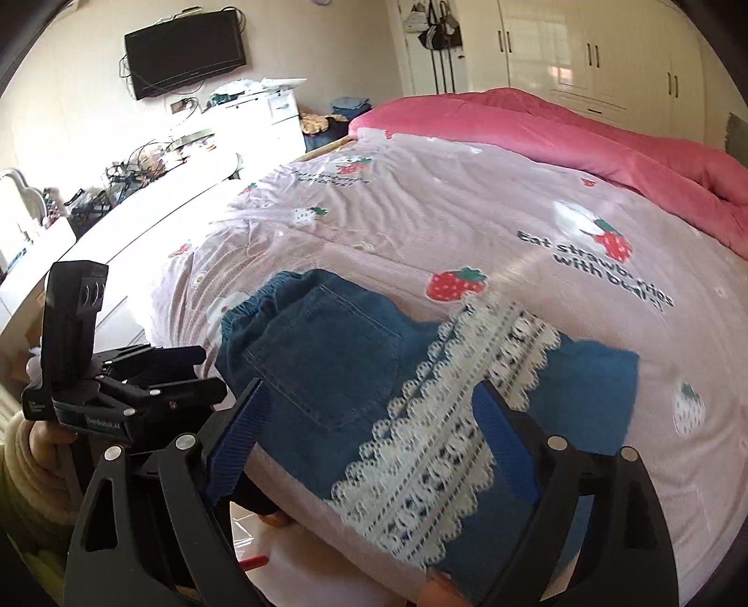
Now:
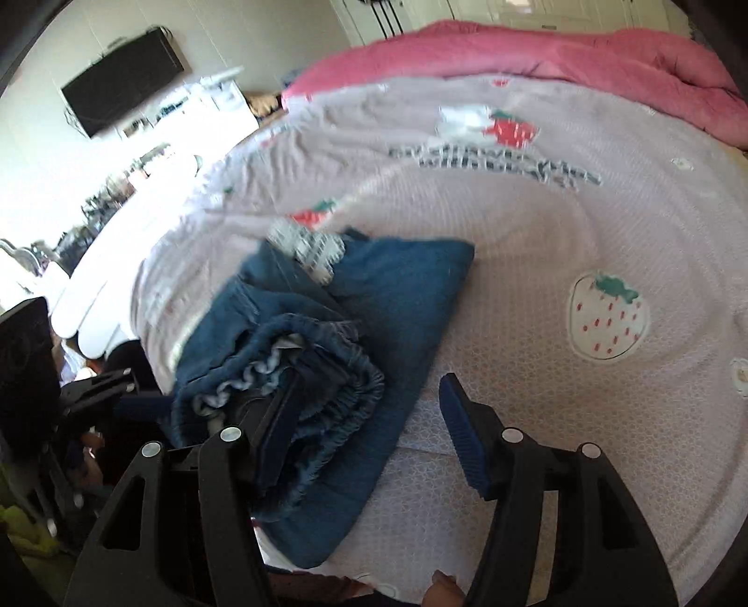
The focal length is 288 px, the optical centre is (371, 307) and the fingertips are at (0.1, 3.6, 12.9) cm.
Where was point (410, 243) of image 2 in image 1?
[611, 353]
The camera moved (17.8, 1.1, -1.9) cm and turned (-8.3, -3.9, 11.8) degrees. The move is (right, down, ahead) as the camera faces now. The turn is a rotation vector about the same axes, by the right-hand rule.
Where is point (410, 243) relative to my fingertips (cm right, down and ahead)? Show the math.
Same point in image 1: (611, 353)
Lens distortion: too large to triangulate
Depth by eye ≈ 17.3 cm
Right of the camera = (x − centre x) × depth / focal length = (410 − 371) × 17.3 / 288 = 2.3 cm
Down from the camera = (y − centre y) × depth / focal length = (243 − 307) × 17.3 / 288 = -3.8 cm
From the fingertips = (right, down, depth) − fingertips = (2.3, -3.8, 17.3) − (0.1, 3.6, 12.9) = (2.2, -7.4, 4.4) cm
If I closed now, would that point be between the fingertips? no
